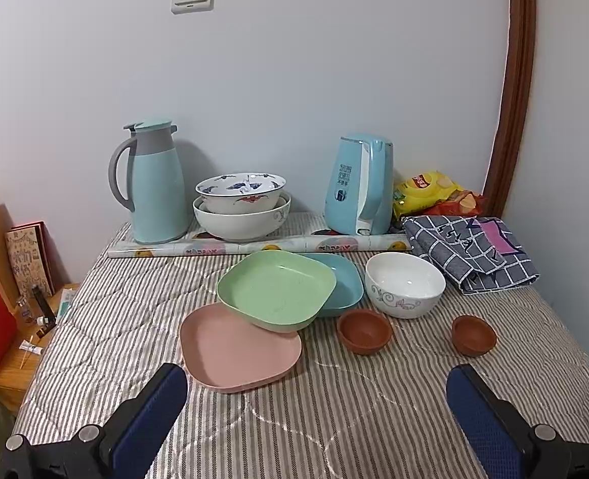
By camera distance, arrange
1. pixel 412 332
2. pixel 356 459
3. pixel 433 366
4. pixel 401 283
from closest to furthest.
pixel 356 459 → pixel 433 366 → pixel 412 332 → pixel 401 283

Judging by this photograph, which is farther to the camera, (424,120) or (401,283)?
(424,120)

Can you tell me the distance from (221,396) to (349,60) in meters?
0.68

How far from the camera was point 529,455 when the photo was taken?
0.05m

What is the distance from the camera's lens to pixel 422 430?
0.27 m

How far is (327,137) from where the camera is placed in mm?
685

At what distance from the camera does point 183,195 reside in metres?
0.61

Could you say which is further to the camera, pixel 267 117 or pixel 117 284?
pixel 267 117

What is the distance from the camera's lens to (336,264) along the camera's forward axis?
1.694ft

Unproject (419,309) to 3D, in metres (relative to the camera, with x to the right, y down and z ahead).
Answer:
(0.169, 0.092, 0.391)

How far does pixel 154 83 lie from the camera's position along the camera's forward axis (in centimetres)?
58.0

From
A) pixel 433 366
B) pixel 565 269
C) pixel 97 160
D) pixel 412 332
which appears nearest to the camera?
pixel 433 366

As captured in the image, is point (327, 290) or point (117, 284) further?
point (117, 284)

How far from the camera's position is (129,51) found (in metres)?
0.53

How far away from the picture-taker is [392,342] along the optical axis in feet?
1.29

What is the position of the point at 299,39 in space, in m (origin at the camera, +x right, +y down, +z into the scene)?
(0.002, -0.437, 0.576)

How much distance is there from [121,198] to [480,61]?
0.90 metres

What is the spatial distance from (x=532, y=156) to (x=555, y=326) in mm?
456

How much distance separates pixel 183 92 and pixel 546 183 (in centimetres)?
87.2

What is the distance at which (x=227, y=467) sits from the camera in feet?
0.78

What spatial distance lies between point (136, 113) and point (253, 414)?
64.9 cm

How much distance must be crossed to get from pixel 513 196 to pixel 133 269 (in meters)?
0.94

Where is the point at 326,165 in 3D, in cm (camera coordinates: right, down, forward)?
(7.2, -17.4, 71.5)
